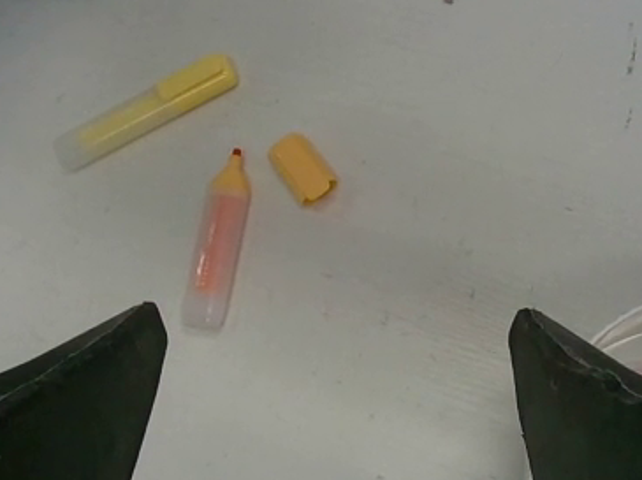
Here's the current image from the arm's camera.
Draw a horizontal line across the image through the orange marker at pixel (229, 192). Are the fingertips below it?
yes
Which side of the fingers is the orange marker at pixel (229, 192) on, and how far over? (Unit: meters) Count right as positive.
-0.071
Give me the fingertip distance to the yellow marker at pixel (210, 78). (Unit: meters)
0.295
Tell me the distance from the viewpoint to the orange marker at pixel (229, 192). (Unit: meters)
0.387
